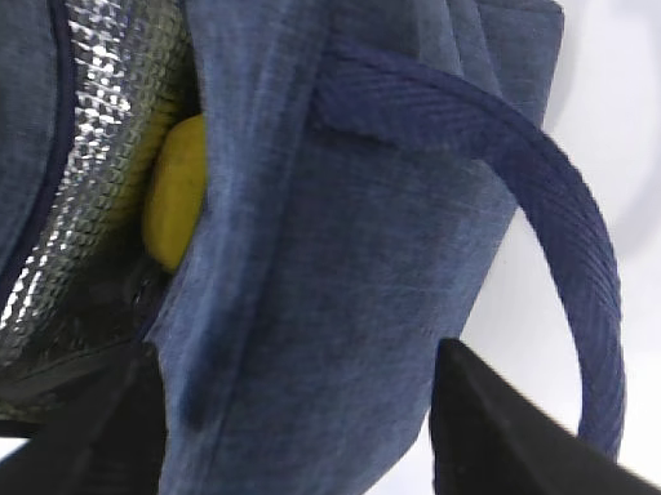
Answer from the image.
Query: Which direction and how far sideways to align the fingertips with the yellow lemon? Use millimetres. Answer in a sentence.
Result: The side offset from the fingertips to the yellow lemon works out to 40 mm to the left.
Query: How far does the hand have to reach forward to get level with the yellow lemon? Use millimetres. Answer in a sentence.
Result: Along the tool axis, the yellow lemon sits beyond the tool tip by 122 mm.
